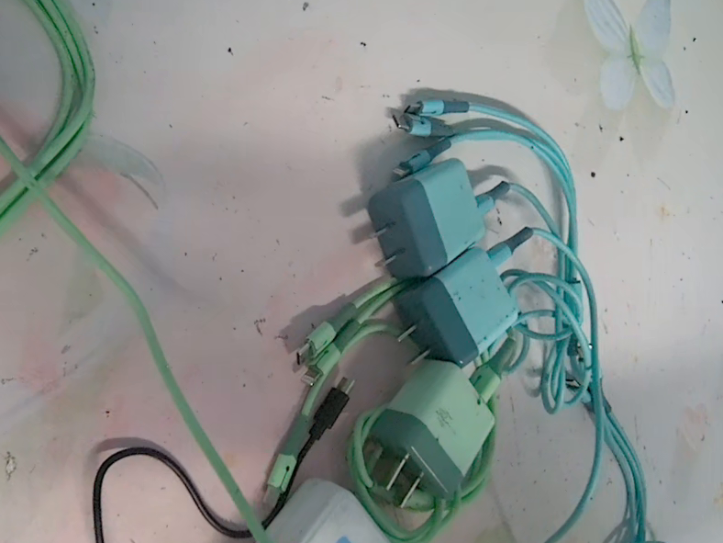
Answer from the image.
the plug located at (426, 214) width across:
5.2 cm
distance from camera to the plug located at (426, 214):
28.4 cm
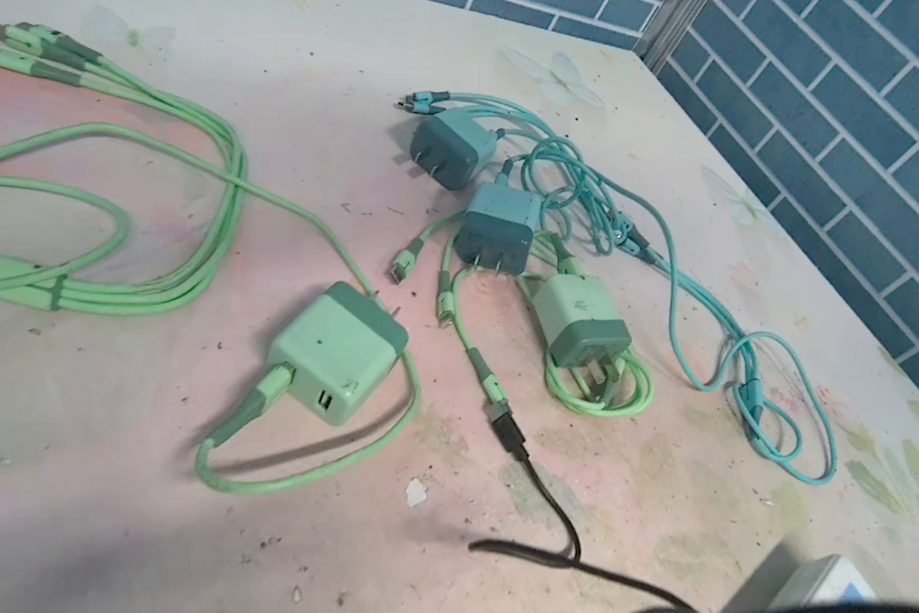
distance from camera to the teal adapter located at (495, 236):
31.9 cm
